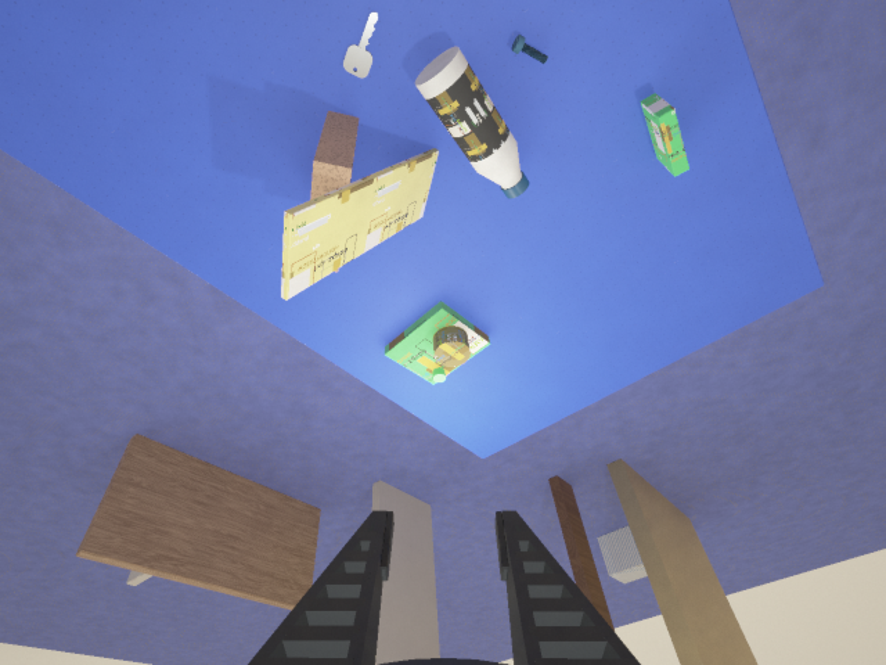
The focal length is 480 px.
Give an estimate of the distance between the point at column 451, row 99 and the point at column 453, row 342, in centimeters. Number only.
32
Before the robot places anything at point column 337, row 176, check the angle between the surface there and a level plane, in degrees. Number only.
0
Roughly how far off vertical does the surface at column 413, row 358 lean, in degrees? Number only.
90
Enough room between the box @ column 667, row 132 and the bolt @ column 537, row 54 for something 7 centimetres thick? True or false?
true
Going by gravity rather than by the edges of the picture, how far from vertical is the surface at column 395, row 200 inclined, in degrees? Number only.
34
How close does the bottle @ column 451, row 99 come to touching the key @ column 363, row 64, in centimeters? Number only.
5
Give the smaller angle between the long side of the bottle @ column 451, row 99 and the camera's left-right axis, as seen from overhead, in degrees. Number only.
54
